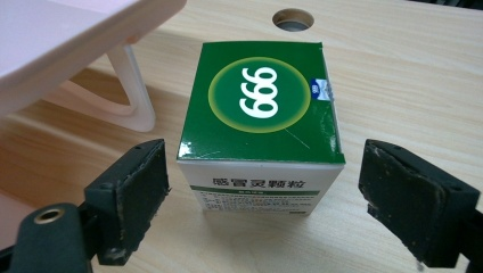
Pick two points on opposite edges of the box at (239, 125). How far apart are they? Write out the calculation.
Physical size ≈ 7.4 cm
Edges: (185, 124), (336, 129)
Size in the image = sqrt((336 - 185)^2 + (129 - 124)^2) = 151 px
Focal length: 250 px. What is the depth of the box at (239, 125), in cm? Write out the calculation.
Depth = focal length * physical size / size in the image = 250 * 7.4 / 151 = 12.3 cm
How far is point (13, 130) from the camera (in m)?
0.221
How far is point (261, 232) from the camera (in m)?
0.166
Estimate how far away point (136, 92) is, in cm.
15.8
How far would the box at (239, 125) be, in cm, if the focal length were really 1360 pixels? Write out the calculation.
Depth = focal length * physical size / size in the image = 1360 * 7.4 / 151 = 66.6 cm
